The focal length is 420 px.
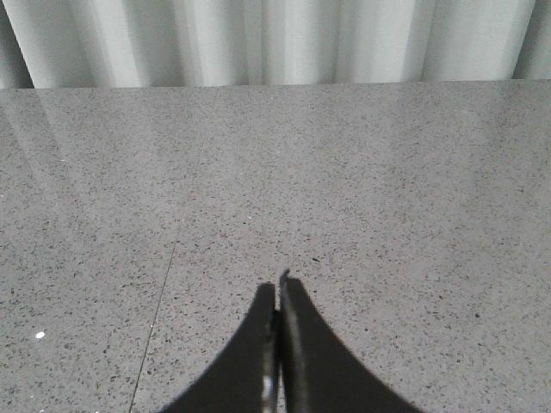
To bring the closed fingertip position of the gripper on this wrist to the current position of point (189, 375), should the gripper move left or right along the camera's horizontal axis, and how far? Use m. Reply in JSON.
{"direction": "left", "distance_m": 0.058}

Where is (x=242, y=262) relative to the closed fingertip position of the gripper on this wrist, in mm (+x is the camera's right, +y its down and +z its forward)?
(-29, 24, 241)

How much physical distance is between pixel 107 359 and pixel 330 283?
17.1 cm

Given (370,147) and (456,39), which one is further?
(456,39)

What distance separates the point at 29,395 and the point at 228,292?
0.475 feet

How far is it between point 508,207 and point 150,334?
0.34 meters

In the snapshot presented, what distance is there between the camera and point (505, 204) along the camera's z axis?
1.355 feet

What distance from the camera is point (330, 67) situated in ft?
2.15

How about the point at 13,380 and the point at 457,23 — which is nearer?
the point at 13,380

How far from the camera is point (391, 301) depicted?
12.77 inches

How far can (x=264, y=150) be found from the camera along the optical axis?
0.50 meters

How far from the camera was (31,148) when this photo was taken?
0.51 m

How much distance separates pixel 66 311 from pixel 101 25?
0.43 metres

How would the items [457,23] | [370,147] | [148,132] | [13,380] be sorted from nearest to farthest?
[13,380], [370,147], [148,132], [457,23]

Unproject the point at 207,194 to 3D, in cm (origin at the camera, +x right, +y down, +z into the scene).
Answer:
(-6.6, -0.2, 43.2)

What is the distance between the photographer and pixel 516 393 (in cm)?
26.8

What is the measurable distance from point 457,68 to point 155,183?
49.5 cm

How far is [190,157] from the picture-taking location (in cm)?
48.9

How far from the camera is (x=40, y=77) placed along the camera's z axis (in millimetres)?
635

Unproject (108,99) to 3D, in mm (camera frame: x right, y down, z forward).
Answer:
(-235, -140, 613)

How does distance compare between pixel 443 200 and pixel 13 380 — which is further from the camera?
pixel 443 200

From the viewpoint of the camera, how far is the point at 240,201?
1.384 ft

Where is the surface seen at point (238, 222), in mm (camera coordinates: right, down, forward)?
(-33, 24, 398)

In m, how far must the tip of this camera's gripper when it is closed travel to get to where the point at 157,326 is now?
0.22

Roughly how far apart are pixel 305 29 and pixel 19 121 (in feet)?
1.33

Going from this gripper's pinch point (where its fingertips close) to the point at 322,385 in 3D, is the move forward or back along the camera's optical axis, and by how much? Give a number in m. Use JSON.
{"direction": "back", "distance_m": 0.049}

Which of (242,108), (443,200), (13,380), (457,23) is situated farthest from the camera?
(457,23)
